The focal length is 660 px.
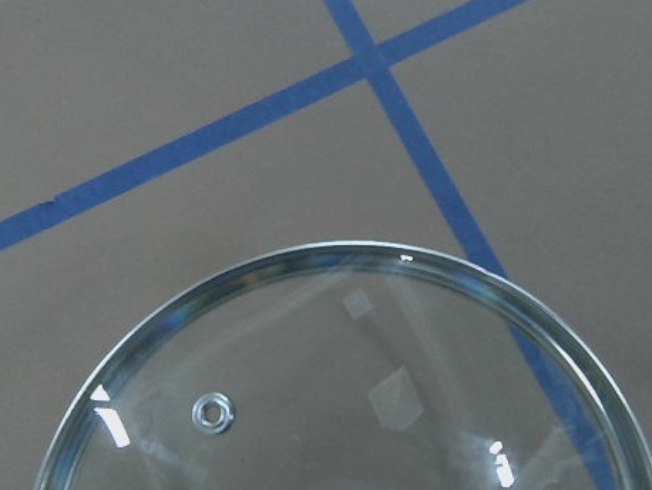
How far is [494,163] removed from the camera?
10.22 inches

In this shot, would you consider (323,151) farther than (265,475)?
Yes

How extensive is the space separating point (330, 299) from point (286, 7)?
4.77 inches

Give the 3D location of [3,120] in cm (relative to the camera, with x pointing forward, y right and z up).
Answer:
(24.8, -12.1, 4.7)

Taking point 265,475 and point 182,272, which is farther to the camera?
point 182,272

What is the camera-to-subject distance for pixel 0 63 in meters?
0.251

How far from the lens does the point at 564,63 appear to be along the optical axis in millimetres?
268

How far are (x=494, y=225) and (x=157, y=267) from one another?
0.129 metres

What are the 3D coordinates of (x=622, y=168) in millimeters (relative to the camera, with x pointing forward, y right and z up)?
(263, 118, 30)

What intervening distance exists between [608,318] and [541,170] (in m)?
0.063

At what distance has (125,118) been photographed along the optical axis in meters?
0.252

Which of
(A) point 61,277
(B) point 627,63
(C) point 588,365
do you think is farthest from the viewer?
(B) point 627,63

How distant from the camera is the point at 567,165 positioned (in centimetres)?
26.2

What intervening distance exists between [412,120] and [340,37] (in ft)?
0.143

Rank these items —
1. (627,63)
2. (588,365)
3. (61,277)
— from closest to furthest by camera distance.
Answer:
(588,365), (61,277), (627,63)

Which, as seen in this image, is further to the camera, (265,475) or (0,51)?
(0,51)

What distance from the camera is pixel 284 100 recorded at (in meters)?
0.257

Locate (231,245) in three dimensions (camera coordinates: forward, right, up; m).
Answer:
(0.247, -0.035, 0.000)

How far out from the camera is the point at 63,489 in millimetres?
203

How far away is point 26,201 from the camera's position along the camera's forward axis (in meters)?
0.244

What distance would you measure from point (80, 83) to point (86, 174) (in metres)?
0.036

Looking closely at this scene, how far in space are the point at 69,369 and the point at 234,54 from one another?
0.438ft

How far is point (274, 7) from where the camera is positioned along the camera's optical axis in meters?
0.263
